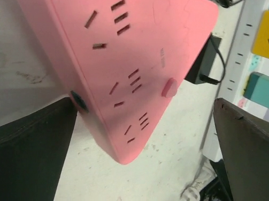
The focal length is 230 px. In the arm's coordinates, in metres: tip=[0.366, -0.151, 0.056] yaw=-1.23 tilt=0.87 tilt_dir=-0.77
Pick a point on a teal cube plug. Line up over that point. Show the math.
Teal cube plug: at (263, 90)
Where the gripper would land: (144, 102)
Error right in the picture ~ 0.237 m
Error up in the picture ~ -0.103 m (measured in the arm's xy plane; from this camera angle, the point appears above the landing spot)
Picture right, in the arm's axes = (cos(yaw), sin(yaw)) = (cos(-1.23), sin(-1.23)) = (0.334, -0.942)
Picture up, in the arm's axes = (-sin(yaw), cos(yaw)) = (0.942, 0.334)
Move = error right * picture right + error up * picture up = 0.237 * (0.334, -0.942) + (-0.103) * (0.942, 0.334) = (-0.018, -0.258) m
Goal = tip + move = (0.366, -0.151) + (-0.018, -0.258) = (0.348, -0.409) m
Length of the move = sqrt((-0.018)**2 + (-0.258)**2) = 0.259 m
Lined up already (within 0.02 m)? 0.259 >= 0.02, so no
